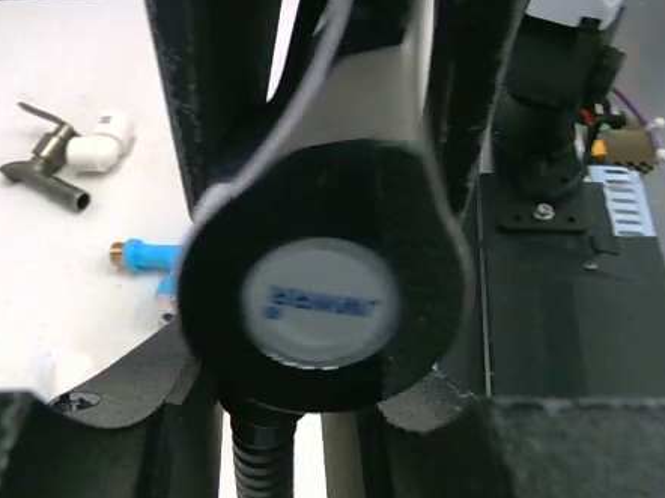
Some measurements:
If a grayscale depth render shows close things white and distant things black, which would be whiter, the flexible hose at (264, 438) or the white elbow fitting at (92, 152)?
The flexible hose

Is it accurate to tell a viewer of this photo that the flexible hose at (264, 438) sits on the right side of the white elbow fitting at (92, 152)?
Yes

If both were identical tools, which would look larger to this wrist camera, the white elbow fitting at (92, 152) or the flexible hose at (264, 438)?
The flexible hose

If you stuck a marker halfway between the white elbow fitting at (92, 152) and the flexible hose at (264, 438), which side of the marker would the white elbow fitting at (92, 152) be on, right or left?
Left

